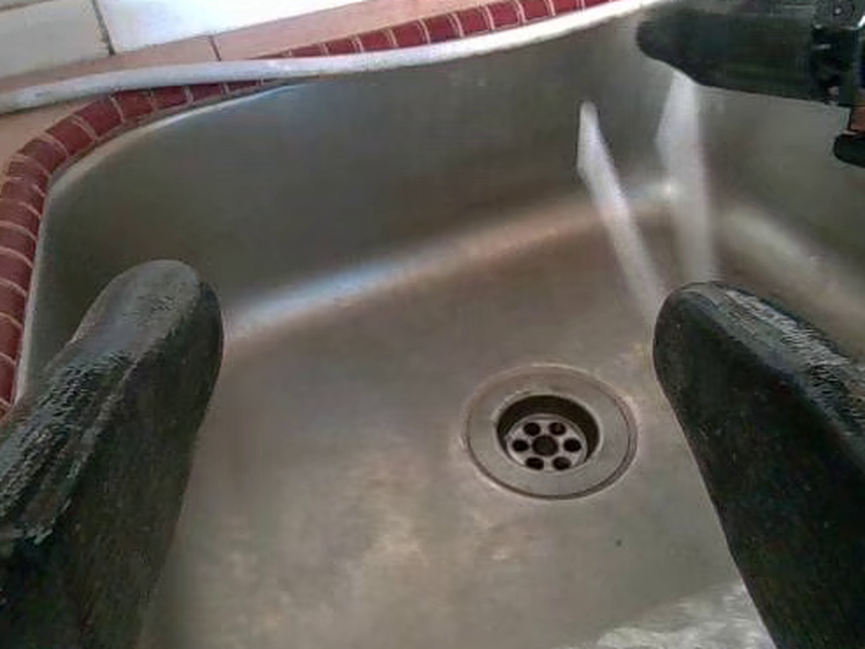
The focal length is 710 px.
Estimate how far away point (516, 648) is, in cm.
28.1
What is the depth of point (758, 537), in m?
0.078
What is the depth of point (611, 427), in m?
0.366
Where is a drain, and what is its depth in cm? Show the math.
Position in the image: (551, 432)
Edges: (467, 431), (634, 431)
Apparent size = 634 − 467 = 167 px
Real size ≈ 8.5 cm
Distance from the camera = focal length × real size / apparent size = 710 × 8.5 / 167 = 36.1 cm
